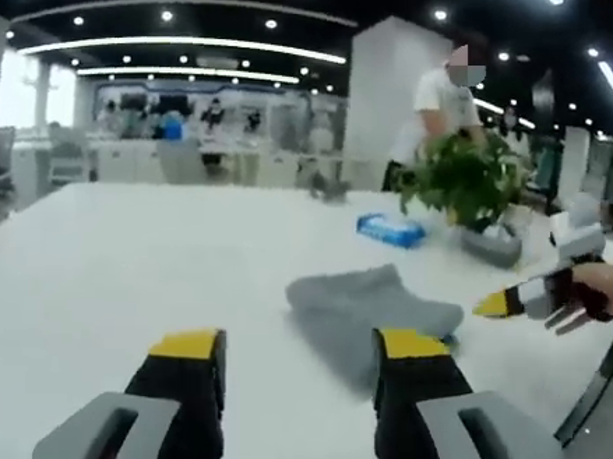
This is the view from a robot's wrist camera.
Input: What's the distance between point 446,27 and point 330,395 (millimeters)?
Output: 4759 mm
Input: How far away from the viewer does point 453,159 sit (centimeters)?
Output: 69.4 cm
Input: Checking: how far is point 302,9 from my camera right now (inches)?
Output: 129.3 in
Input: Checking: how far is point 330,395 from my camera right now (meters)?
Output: 0.263 m
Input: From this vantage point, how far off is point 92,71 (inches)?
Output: 157.9 in
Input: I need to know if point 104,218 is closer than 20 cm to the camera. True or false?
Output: False
